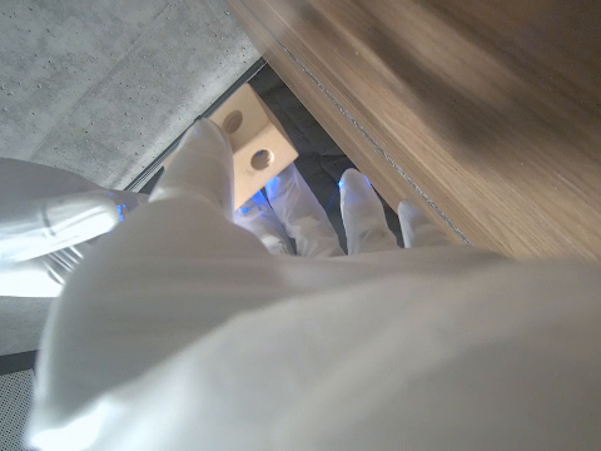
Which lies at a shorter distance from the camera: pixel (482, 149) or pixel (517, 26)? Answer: pixel (517, 26)
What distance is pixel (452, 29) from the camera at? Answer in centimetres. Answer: 12.2cm or so.
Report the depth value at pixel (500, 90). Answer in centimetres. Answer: 11.9cm from the camera.
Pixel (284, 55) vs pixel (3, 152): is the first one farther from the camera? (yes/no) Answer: no
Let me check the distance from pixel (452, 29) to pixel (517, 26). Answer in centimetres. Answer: About 3.3cm apart.
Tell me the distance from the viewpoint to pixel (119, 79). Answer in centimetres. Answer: 75.0cm or so.
